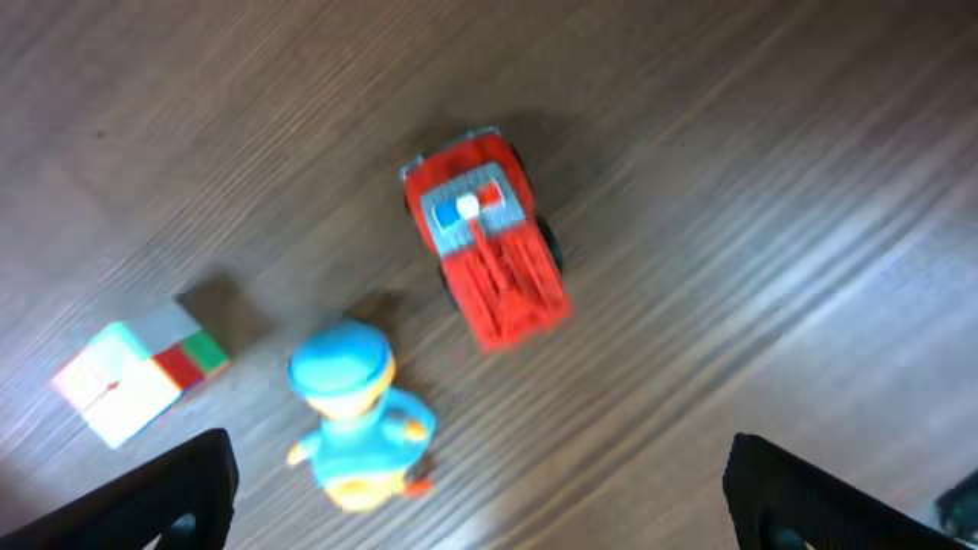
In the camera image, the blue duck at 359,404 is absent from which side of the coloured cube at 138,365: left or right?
left
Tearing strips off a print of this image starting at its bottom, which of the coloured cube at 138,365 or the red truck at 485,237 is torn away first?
the coloured cube
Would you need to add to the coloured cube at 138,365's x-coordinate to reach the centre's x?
yes
